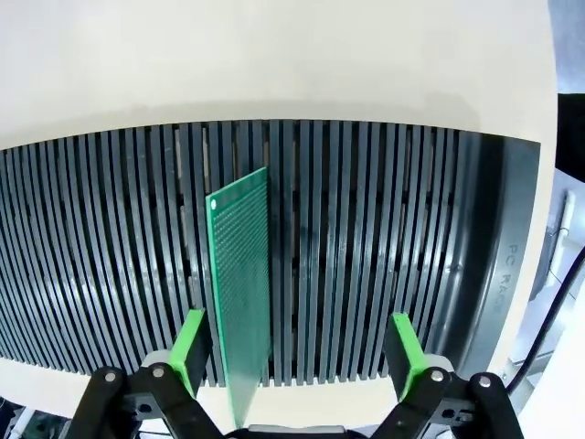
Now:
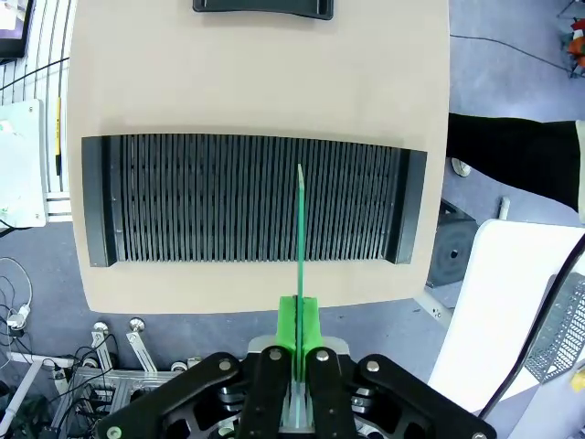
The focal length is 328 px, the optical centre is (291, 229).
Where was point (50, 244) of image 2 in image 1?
hidden
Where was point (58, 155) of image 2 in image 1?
out of view
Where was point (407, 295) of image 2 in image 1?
hidden
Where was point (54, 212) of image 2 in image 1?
out of view
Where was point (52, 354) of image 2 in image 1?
hidden
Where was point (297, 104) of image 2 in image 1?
[218, 44]
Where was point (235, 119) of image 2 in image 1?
[91, 100]
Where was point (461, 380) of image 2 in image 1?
out of view
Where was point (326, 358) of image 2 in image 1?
on the gripper
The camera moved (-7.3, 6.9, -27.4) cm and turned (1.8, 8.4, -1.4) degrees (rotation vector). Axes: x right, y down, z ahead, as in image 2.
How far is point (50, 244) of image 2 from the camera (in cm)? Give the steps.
Same point in image 1: hidden, so can't triangulate
Depth by eye ≈ 121.9 cm
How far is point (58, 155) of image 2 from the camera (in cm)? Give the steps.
Same point in image 1: out of view, so can't triangulate
Depth by eye ≈ 49.5 cm
